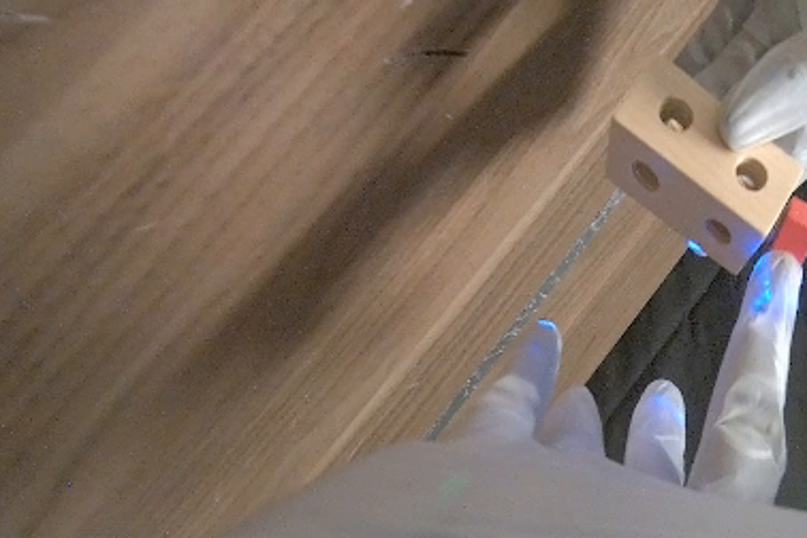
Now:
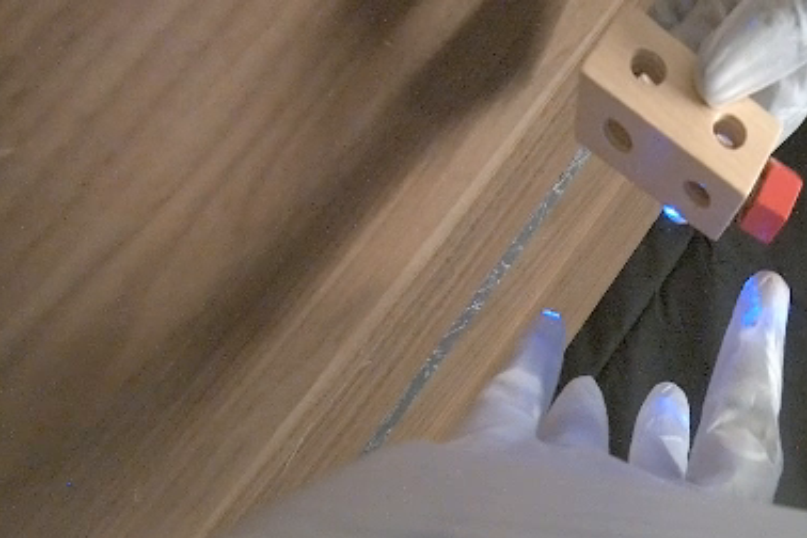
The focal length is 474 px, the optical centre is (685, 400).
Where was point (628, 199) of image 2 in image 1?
[658, 235]
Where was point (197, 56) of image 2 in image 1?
[297, 140]
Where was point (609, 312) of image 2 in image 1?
[639, 336]
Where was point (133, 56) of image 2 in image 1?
[250, 145]
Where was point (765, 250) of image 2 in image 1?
hidden
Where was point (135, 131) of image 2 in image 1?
[245, 201]
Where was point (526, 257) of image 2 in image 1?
[562, 287]
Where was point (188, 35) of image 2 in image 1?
[292, 125]
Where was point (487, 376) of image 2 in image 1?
hidden
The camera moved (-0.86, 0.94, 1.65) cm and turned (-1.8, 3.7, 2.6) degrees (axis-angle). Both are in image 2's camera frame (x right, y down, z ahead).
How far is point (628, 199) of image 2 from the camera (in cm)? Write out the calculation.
Same point in image 1: (658, 235)
Lens distortion: small, but non-square pixels can throw off triangulation
Depth by eye ≈ 50.1 cm
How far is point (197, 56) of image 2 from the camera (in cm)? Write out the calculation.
Same point in image 1: (297, 140)
Lens distortion: small, but non-square pixels can throw off triangulation
Depth by eye ≈ 13.5 cm
